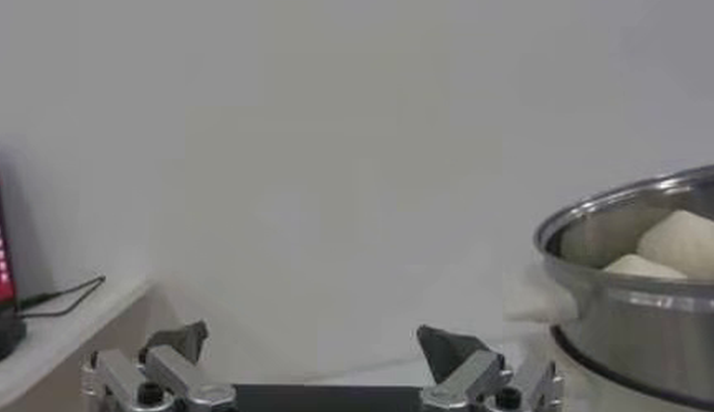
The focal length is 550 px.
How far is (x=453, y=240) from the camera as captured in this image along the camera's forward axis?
29.07 inches

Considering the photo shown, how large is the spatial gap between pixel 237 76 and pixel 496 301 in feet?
1.503

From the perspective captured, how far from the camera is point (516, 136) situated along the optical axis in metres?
0.714

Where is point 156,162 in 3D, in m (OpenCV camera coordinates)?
(-0.284, -0.060, 0.739)

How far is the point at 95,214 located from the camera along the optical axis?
2.470 feet

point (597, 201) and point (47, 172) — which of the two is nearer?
point (597, 201)

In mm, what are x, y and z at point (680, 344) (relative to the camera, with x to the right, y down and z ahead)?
(175, 76, 318)

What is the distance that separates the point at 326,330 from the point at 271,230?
159mm

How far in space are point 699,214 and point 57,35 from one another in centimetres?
79.0

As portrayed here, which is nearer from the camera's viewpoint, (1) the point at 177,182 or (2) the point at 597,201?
(2) the point at 597,201

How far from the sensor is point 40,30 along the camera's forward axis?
2.359 ft

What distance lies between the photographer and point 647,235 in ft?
1.632

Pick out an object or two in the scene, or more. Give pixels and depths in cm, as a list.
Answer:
- steamer (688, 308): 30.8 cm

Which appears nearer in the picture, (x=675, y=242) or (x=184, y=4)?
(x=675, y=242)

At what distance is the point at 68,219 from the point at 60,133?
12.6 centimetres

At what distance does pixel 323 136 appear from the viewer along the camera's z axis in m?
0.725

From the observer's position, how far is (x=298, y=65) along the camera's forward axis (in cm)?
71.3

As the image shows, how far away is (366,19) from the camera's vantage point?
70.0cm
